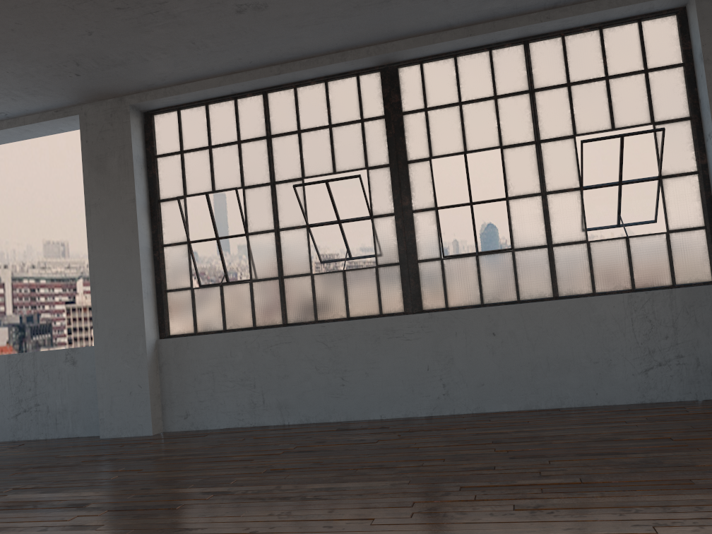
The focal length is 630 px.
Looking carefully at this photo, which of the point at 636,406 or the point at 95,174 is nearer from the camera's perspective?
the point at 636,406

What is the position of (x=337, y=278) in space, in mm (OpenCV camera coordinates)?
(-172, 108, 5742)

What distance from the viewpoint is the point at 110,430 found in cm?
590

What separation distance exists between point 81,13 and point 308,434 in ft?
11.8

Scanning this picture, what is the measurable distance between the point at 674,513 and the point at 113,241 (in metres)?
5.25

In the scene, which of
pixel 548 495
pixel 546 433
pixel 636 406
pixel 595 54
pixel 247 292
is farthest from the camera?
pixel 247 292

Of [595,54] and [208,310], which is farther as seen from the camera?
[208,310]

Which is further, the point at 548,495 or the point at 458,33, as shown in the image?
the point at 458,33

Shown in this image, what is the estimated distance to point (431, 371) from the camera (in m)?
5.40

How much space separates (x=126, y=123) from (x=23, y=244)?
15.7 ft

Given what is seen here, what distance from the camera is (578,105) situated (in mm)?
5346

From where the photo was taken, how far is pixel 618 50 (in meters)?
5.30

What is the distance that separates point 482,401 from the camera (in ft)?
17.3

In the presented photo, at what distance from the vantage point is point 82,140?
20.3 feet

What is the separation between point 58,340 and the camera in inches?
389

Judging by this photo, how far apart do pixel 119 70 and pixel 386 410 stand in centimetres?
380

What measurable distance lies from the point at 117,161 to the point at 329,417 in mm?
3182

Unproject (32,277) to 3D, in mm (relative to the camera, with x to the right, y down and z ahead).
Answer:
(-5037, 161, 9760)

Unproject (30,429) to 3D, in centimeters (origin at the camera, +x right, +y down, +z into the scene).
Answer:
(-330, 165, 631)

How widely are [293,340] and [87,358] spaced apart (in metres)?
2.17

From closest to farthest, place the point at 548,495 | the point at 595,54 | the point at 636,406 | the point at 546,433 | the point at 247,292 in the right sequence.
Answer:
the point at 548,495
the point at 546,433
the point at 636,406
the point at 595,54
the point at 247,292

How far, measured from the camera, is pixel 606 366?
5.06 meters

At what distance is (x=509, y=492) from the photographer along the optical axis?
2.82 m
